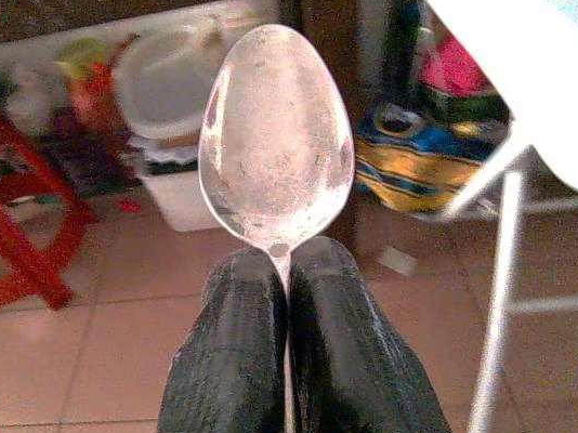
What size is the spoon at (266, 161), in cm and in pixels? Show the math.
True size ≈ 5.1 cm
Edges: (227, 229), (324, 64)
Size in pixels = √((324 − 227)² + (229 − 64)²) = 191 px
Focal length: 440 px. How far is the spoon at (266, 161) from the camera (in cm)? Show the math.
Depth = focal length × true size ÷ size in pixels = 440 × 5.1 ÷ 191 = 11.7 cm
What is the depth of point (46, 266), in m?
1.003
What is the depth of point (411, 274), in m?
0.945
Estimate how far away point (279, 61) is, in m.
0.120
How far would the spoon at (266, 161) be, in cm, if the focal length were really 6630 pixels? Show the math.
Depth = focal length × true size ÷ size in pixels = 6630 × 5.1 ÷ 191 = 177.0 cm
